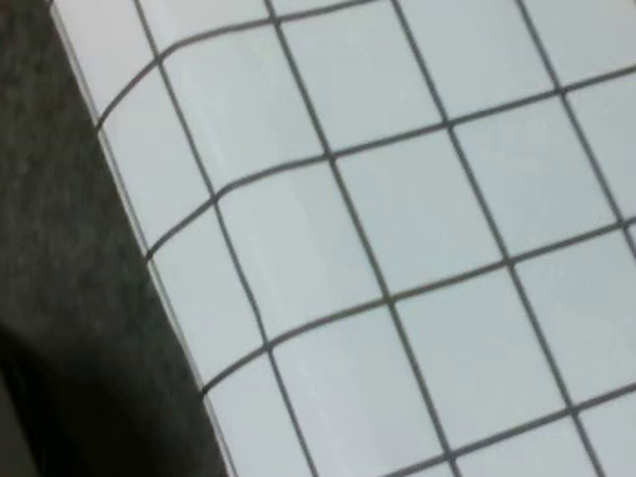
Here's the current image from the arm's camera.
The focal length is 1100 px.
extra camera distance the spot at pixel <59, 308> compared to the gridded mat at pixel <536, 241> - 55.1 cm
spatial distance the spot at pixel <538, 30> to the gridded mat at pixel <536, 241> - 7.4 cm
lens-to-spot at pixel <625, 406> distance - 33.1 cm
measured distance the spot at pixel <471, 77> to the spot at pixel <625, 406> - 11.6 cm
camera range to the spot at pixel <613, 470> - 32.4 cm
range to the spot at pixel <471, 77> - 35.8 cm
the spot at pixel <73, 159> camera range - 93.4 cm
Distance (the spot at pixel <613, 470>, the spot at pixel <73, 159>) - 68.9 cm
